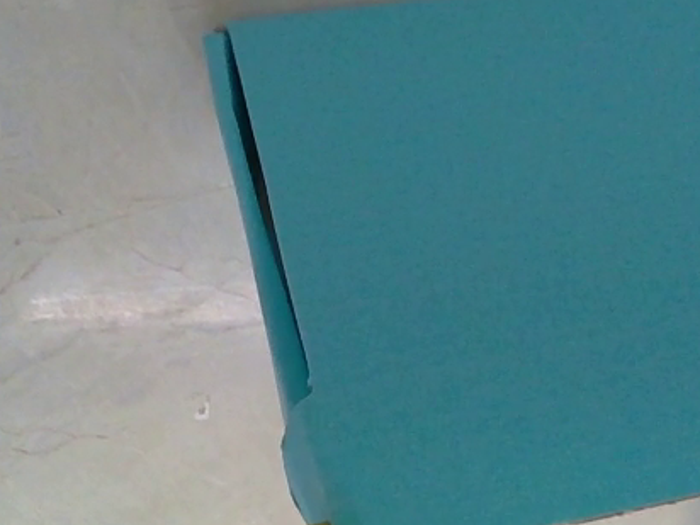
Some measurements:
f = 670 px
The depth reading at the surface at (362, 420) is 3.9 inches.
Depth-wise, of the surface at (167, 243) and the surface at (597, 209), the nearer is the surface at (597, 209).
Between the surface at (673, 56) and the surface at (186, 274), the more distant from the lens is the surface at (186, 274).
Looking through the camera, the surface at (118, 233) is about 8.4 inches away.
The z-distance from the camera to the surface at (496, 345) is 4.3 inches.
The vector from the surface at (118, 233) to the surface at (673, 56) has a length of 6.5 inches.
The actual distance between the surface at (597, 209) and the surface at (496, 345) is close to 1.6 inches.
